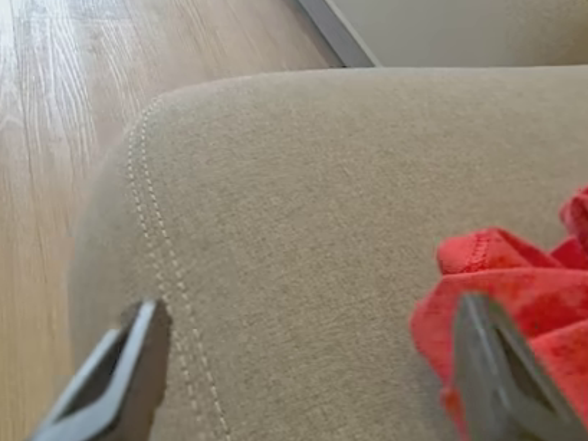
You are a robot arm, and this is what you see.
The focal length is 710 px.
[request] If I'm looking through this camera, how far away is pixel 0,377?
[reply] About 615 millimetres
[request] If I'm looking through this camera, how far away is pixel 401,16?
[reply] About 809 millimetres
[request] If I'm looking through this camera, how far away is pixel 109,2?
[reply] About 1125 millimetres
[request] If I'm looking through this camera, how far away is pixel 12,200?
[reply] About 771 millimetres
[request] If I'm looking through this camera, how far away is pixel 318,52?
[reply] About 1101 millimetres
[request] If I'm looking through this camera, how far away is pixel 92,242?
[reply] About 331 millimetres
